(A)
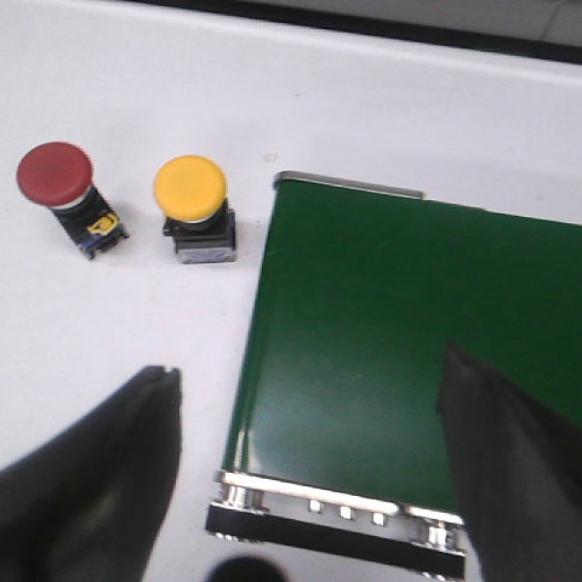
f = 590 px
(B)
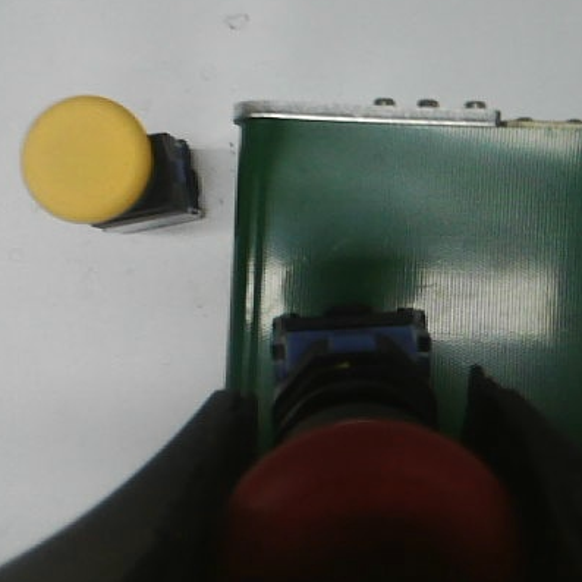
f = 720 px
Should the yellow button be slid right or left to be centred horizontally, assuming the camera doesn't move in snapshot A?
right

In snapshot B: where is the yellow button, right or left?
left

